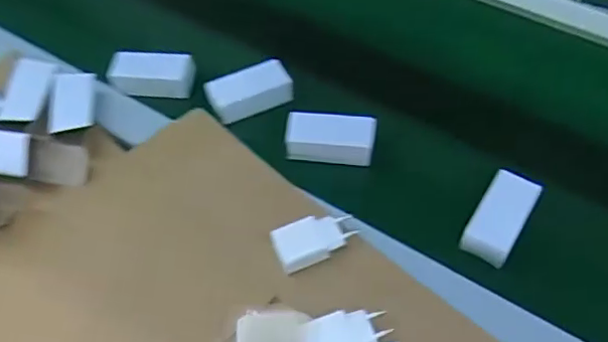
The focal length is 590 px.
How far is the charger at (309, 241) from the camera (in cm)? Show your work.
Edge pixels: (274, 250), (351, 217)
Real size ~ 7.9 cm
Size in the image = sqrt((351 - 274)**2 + (250 - 217)**2) = 84 px
Distance = focal length * real size / size in the image = 590 * 7.9 / 84 = 55.5 cm
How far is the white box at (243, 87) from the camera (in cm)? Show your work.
Edge pixels: (211, 106), (291, 77)
Real size ~ 10.0 cm
Size in the image = sqrt((291 - 211)**2 + (106 - 77)**2) = 85 px
Distance = focal length * real size / size in the image = 590 * 10.0 / 85 = 69.4 cm
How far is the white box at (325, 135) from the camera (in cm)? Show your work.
Edge pixels: (285, 134), (374, 141)
Real size ~ 9.9 cm
Size in the image = sqrt((374 - 285)**2 + (141 - 134)**2) = 89 px
Distance = focal length * real size / size in the image = 590 * 9.9 / 89 = 65.6 cm
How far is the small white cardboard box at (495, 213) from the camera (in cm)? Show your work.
Edge pixels: (520, 176), (477, 256)
Real size ~ 9.0 cm
Size in the image = sqrt((520 - 477)**2 + (256 - 176)**2) = 91 px
Distance = focal length * real size / size in the image = 590 * 9.0 / 91 = 58.4 cm
